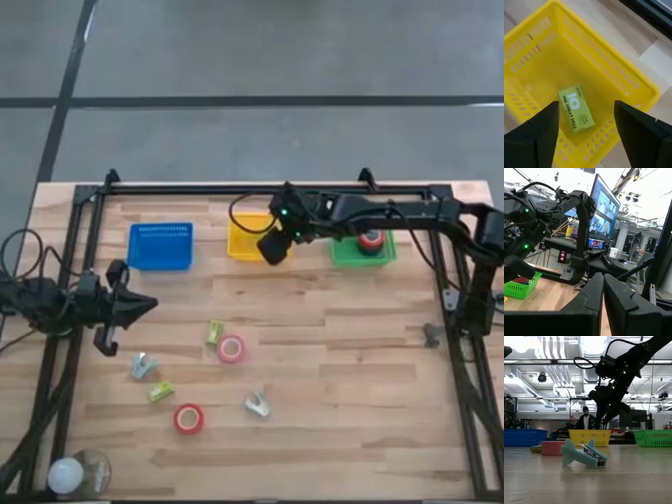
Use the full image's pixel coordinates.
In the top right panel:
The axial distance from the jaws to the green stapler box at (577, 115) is 5 cm.
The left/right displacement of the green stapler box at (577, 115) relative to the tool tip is 1 cm to the left.
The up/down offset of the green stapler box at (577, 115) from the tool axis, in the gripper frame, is 4 cm down.
